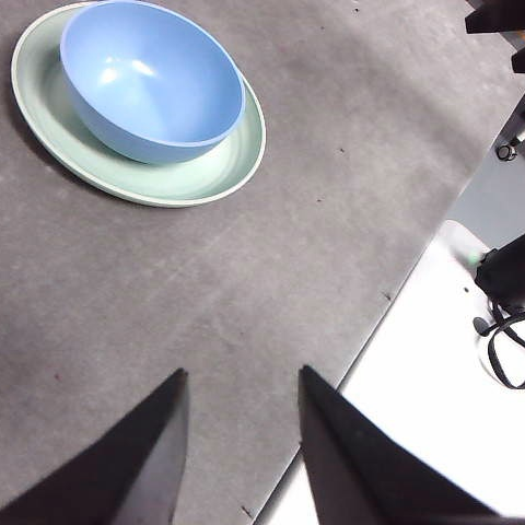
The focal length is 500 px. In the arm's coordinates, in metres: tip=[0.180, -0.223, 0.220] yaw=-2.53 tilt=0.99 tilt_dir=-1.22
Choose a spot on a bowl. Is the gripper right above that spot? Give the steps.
Bowl: at (152, 80)
Where the gripper would land: (116, 501)
Error right in the picture ~ -0.020 m (measured parallel to the ground, though from here the point appears right of the landing spot)
Error up in the picture ~ 0.320 m
Picture right, in the arm's axes = (cos(yaw), sin(yaw)) = (cos(-2.53), sin(-2.53)) = (-0.819, -0.574)
Picture up, in the arm's axes = (-sin(yaw), cos(yaw)) = (0.574, -0.819)
Move = error right * picture right + error up * picture up = -0.020 * (-0.819, -0.574) + 0.320 * (0.574, -0.819) = (0.200, -0.251) m
Goal = tip + move = (0.180, -0.223) + (0.200, -0.251) = (0.380, -0.474) m
Length of the move = sqrt(0.200**2 + (-0.251)**2) = 0.321 m
Lined up (within 0.02 m)? 0.321 >= 0.02, so no
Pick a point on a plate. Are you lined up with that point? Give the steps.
Plate: at (217, 176)
Where the gripper would land: (116, 501)
Error right in the picture ~ 0.045 m
Error up in the picture ~ 0.245 m
Picture right, in the arm's axes = (cos(yaw), sin(yaw)) = (cos(-2.53), sin(-2.53)) = (-0.819, -0.574)
Picture up, in the arm's axes = (-sin(yaw), cos(yaw)) = (0.574, -0.819)
Move = error right * picture right + error up * picture up = 0.045 * (-0.819, -0.574) + 0.245 * (0.574, -0.819) = (0.104, -0.226) m
Goal = tip + move = (0.180, -0.223) + (0.104, -0.226) = (0.284, -0.449) m
Length of the move = sqrt(0.104**2 + (-0.226)**2) = 0.249 m
Lined up (within 0.02 m)? 0.249 >= 0.02, so no
